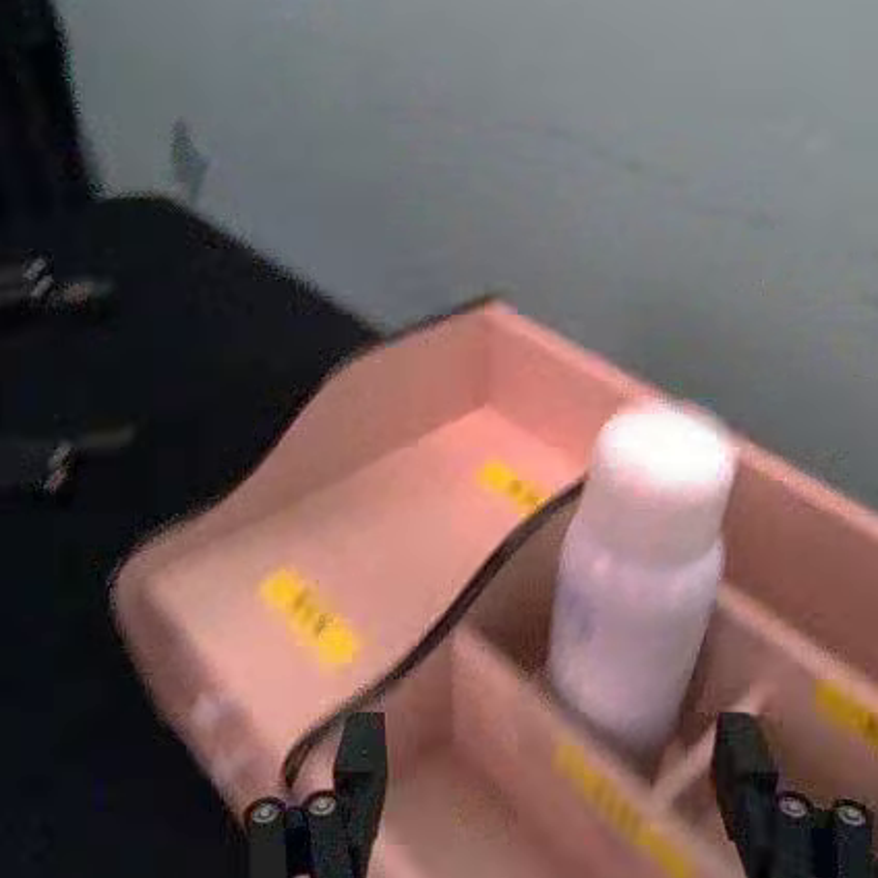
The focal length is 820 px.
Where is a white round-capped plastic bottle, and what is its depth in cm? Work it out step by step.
Position in the image: (645, 551)
Endpoints: (562, 555), (712, 602)
Apparent span = sqrt((712 - 562)^2 + (602 - 555)^2) = 157 px
True span ≈ 4.1 cm
Distance = focal length * true span / apparent span = 820 * 4.1 / 157 = 21.4 cm
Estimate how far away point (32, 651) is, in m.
0.370
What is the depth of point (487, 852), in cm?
26.7
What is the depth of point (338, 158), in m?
0.559
